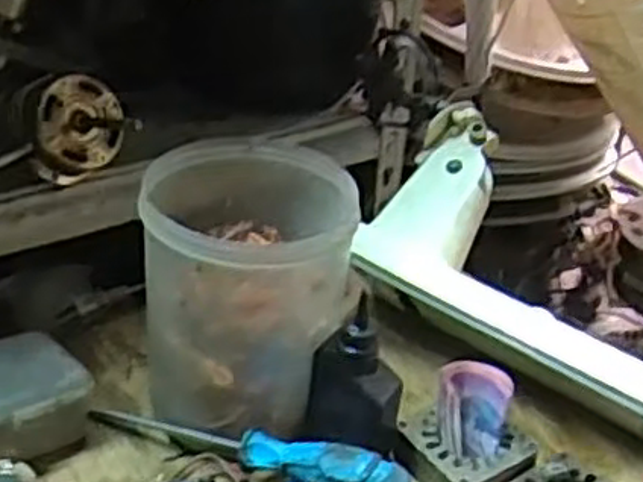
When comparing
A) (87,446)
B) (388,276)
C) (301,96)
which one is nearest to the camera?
(87,446)

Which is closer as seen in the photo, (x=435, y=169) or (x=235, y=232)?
(x=235, y=232)

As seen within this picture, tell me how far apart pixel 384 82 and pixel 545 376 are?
0.30m

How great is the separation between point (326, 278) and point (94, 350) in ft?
0.75

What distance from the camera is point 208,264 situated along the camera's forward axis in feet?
2.02

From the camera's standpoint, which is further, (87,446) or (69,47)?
(69,47)

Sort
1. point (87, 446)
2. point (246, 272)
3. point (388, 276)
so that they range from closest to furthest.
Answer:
1. point (246, 272)
2. point (87, 446)
3. point (388, 276)

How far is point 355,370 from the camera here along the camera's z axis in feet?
2.12

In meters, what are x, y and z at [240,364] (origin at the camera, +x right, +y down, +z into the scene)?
(-0.052, 0.080, 0.652)

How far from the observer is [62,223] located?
794mm

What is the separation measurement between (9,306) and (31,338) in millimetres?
230

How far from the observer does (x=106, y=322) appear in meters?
0.79

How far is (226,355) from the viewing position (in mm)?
647

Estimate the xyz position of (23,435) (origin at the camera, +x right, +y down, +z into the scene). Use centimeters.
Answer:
(-18.5, 12.1, 64.0)

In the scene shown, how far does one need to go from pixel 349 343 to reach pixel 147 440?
164 millimetres

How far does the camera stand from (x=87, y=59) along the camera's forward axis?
0.84 metres

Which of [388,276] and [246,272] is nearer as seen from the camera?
[246,272]

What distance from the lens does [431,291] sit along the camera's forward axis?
2.474 feet

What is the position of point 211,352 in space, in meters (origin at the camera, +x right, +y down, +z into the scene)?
(-0.070, 0.071, 0.643)

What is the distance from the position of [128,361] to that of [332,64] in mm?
341

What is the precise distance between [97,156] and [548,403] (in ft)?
1.29

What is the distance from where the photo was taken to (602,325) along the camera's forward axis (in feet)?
3.63

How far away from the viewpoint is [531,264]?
1.07 meters
